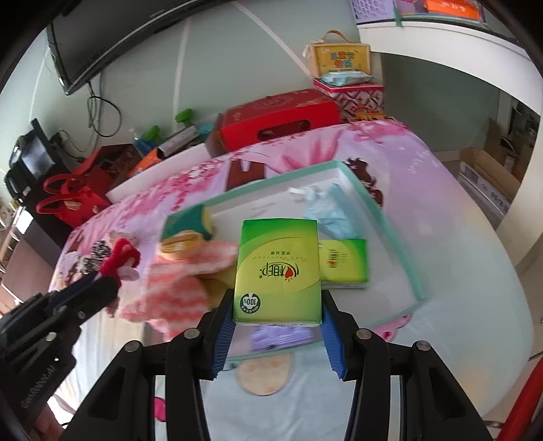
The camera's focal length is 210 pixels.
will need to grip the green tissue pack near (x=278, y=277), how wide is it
4.5 cm, roughly.
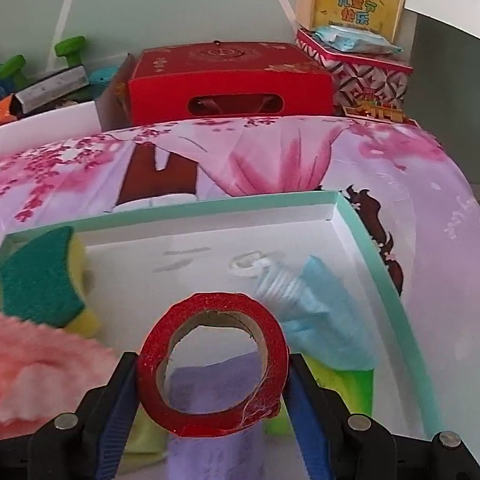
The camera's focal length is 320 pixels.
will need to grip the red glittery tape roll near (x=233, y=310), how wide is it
5.3 cm, roughly.
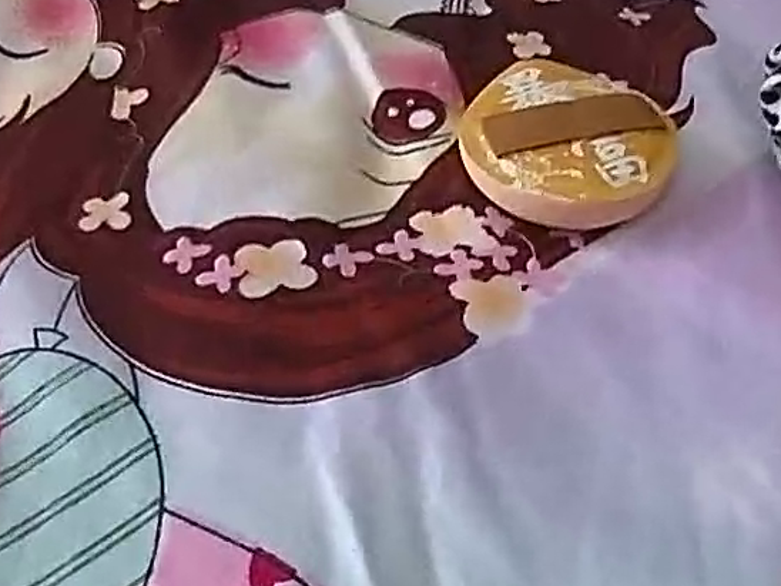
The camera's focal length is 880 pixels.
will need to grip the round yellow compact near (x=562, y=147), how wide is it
5.0 cm, roughly.
